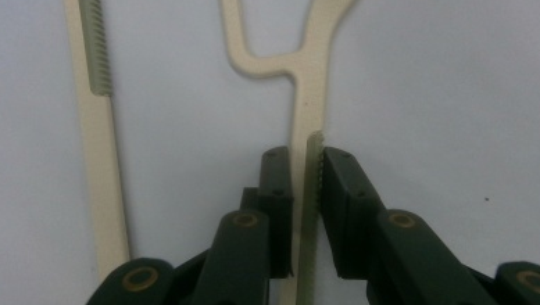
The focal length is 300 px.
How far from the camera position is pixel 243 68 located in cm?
11.0

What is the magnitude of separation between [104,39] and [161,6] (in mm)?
24

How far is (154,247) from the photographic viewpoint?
111mm

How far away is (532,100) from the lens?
0.357ft

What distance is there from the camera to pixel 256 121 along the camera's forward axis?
0.362 feet

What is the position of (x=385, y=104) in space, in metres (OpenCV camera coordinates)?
(0.042, -0.018, 0.110)

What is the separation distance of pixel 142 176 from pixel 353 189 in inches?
3.07

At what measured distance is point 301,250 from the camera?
90 millimetres

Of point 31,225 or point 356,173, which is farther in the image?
point 31,225

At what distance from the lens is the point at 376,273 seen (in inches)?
2.64

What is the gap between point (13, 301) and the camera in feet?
0.37

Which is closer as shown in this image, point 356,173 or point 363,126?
point 356,173

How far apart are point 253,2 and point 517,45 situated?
0.326ft

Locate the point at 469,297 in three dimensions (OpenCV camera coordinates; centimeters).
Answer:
(3.2, 2.3, 4.7)

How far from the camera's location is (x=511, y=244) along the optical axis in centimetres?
10.8

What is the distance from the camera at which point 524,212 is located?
10.8cm

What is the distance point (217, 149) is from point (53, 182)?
0.06m

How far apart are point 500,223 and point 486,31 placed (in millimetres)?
72

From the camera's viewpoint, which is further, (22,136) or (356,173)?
(22,136)

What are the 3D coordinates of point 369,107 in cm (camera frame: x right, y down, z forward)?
(3.7, -1.7, 11.0)

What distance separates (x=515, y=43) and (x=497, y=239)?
0.07m
